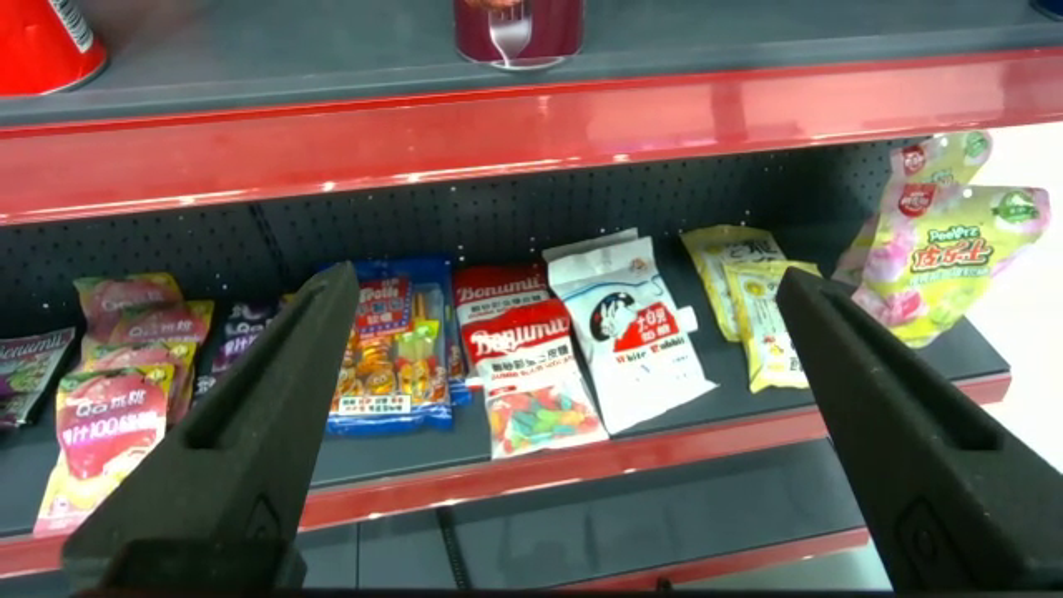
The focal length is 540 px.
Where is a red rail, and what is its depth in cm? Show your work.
Pixel: (499, 142)
Edge pixels: (527, 88), (534, 171)
Span in pixels = sqrt((534 - 527)^2 + (171 - 88)^2) = 83 px
Actual span ≈ 3.8 cm
Distance from the camera = focal length * actual span / span in pixels = 540 * 3.8 / 83 = 24.7 cm
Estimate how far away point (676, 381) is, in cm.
61.4
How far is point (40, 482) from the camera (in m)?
0.580
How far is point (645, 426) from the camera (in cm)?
59.9
